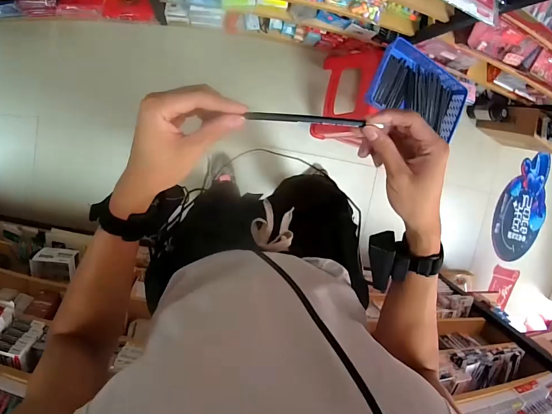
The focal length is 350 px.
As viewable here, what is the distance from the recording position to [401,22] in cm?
95.9

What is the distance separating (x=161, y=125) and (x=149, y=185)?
0.205 ft

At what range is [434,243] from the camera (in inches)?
13.84

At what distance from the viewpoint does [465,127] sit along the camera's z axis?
161.7 cm

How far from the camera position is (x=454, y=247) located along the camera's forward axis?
1841mm

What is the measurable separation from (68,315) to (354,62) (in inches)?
51.03

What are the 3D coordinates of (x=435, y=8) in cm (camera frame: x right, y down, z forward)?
(45.7, -53.8, 78.0)

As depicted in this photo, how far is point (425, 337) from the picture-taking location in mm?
384

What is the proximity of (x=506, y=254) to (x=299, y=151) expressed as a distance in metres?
1.66

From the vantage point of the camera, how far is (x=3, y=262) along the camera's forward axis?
0.99 metres

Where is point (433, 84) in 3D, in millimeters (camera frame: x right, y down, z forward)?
(541, -405, 1046)

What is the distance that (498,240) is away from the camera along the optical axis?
1.94m

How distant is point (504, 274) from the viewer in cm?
204.8

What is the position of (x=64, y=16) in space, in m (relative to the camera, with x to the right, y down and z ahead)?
(-0.809, -0.754, 1.037)

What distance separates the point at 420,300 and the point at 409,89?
2.860 ft

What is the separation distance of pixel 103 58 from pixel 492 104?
1785mm

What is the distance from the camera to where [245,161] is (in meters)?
1.42

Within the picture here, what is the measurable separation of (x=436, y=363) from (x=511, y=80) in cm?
147.5
